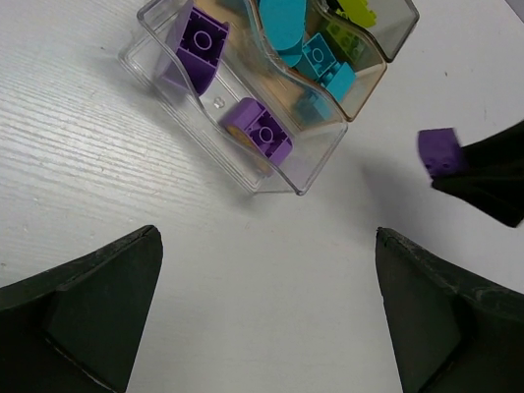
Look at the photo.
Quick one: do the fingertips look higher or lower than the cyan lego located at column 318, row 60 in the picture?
lower
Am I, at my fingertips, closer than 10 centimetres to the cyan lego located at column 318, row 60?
nope
